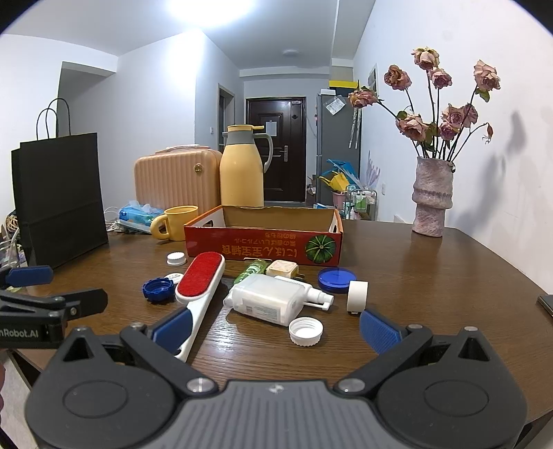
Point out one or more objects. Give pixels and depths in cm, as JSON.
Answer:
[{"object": "red-and-white lint brush", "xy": [199, 281], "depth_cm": 36.4}, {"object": "white plastic bottle", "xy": [273, 298], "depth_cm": 32.3}, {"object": "cream cube", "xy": [282, 268], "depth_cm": 42.1}, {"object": "blue lid", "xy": [337, 276], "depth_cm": 43.1}, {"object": "red cardboard box", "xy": [263, 243], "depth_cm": 50.3}, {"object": "blue ridged cap", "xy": [158, 289], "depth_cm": 39.7}]

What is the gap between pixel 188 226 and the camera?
1.705ft

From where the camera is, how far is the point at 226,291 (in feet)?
1.35

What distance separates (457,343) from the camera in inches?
2.62

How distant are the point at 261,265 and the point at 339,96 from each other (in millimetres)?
3161

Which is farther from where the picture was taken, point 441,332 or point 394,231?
point 394,231

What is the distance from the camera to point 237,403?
4.9 cm

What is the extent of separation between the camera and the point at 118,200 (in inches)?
123.70

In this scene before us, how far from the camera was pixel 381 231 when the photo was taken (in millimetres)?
727

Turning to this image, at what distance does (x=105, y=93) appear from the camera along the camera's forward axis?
2591 mm

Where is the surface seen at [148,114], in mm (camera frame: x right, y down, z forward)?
(-1654, -1736, 2678)

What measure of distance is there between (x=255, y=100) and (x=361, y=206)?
3.60 metres

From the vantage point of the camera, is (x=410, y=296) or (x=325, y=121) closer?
(x=410, y=296)

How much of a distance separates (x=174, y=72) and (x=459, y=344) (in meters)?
3.54

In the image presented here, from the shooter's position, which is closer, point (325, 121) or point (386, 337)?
point (386, 337)

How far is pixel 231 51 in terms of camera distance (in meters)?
3.15

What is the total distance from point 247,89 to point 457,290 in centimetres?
518.9

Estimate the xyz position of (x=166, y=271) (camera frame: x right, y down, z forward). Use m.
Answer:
(-0.222, 0.044, 0.480)
